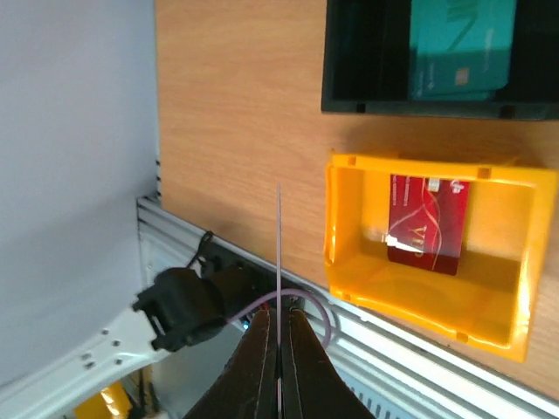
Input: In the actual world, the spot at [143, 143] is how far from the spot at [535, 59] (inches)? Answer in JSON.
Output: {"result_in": 23.4}
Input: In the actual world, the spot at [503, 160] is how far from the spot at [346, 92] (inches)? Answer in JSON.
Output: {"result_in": 5.1}
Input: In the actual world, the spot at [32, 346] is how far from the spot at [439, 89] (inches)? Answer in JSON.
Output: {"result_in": 28.6}
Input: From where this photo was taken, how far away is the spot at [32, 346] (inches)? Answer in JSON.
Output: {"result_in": 23.4}
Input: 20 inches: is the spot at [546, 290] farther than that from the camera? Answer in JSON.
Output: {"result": false}
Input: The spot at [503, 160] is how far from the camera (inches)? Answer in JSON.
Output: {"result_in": 10.2}
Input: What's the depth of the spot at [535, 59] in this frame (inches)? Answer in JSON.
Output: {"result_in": 9.0}
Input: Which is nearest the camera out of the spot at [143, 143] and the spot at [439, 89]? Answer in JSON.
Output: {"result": "spot at [439, 89]"}
